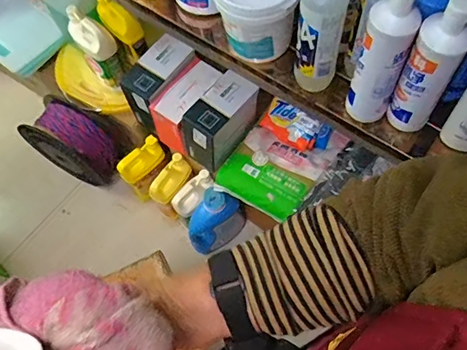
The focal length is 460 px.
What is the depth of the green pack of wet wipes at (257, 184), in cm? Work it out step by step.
Endpoints: (222, 164), (301, 206)
Physical span ≈ 23.5 cm
Span in the image = sqrt((301 - 222)^2 + (206 - 164)^2) = 89 px
Depth = focal length * physical span / span in the image = 460 * 23.5 / 89 = 121.5 cm
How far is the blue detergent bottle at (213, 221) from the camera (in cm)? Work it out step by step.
Endpoints: (232, 196), (198, 253)
Physical span ≈ 19.2 cm
Span in the image = sqrt((232 - 198)^2 + (253 - 196)^2) = 66 px
Depth = focal length * physical span / span in the image = 460 * 19.2 / 66 = 133.8 cm
